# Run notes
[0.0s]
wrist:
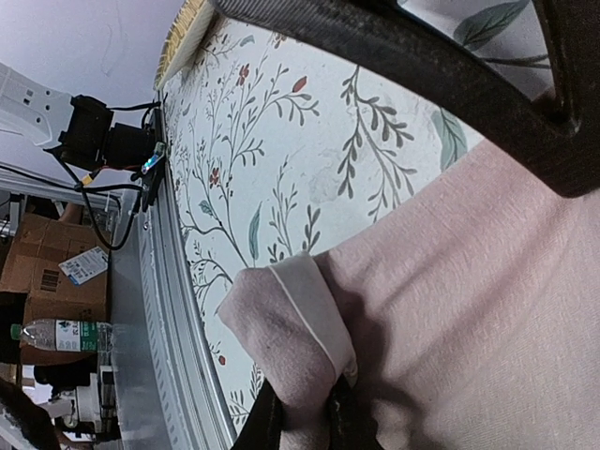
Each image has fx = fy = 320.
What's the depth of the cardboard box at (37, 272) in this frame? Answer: 53 cm
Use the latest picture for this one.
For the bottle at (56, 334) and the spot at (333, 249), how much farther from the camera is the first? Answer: 38 cm
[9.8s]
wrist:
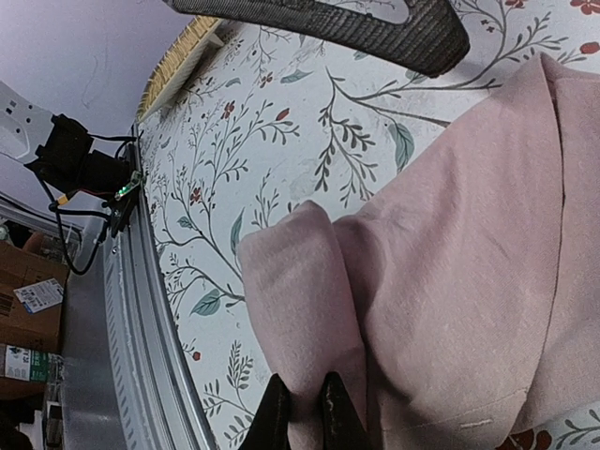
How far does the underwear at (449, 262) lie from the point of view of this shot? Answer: 8 cm
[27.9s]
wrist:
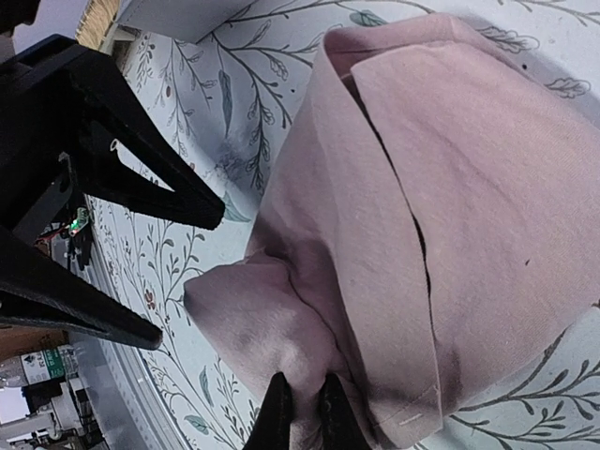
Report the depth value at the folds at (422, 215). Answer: 7 cm
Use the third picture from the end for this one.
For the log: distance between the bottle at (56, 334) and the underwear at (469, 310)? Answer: 70 cm
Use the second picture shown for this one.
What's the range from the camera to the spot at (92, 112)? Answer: 53 cm
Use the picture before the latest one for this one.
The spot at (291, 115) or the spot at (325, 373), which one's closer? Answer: the spot at (325, 373)
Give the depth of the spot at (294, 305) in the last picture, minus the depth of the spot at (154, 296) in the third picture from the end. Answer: -20 cm
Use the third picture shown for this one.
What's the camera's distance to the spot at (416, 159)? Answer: 7 cm
